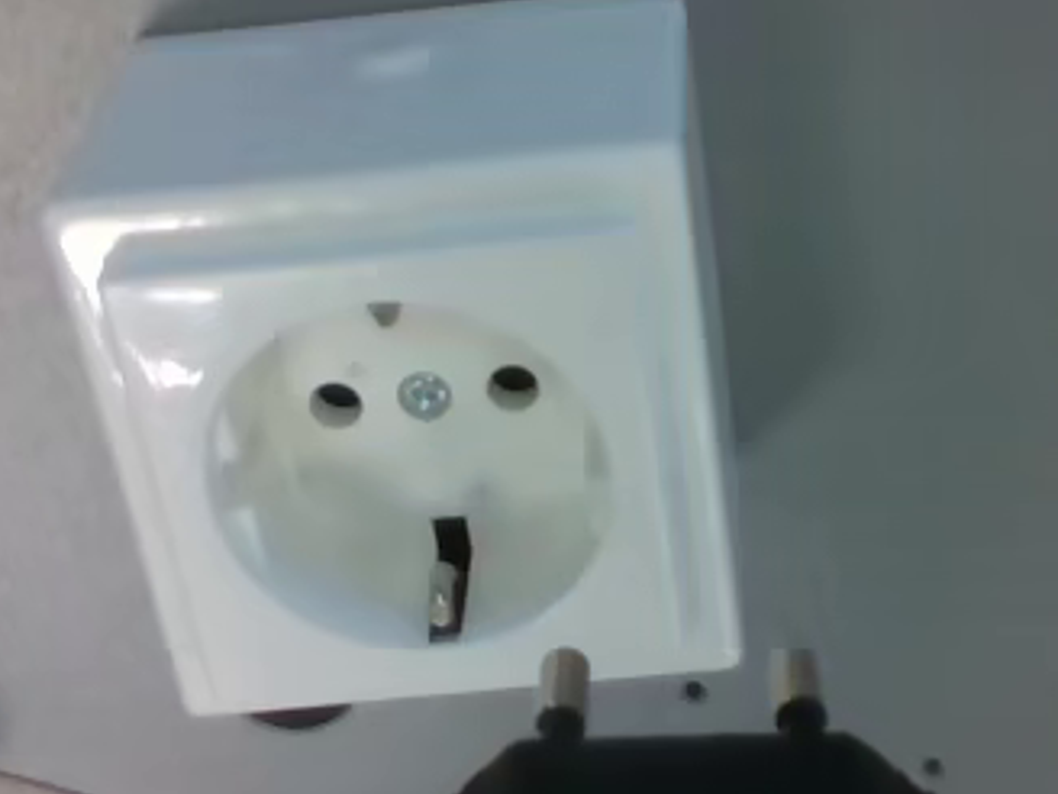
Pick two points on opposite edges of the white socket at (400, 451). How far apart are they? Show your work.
Actual span: about 7.5 cm
Edges: (355, 19), (426, 693)
Span in pixels = sqrt((426 - 355)^2 + (693 - 19)^2) = 678 px
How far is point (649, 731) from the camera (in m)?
0.271
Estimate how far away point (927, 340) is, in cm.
24.1
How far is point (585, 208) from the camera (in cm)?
18.2
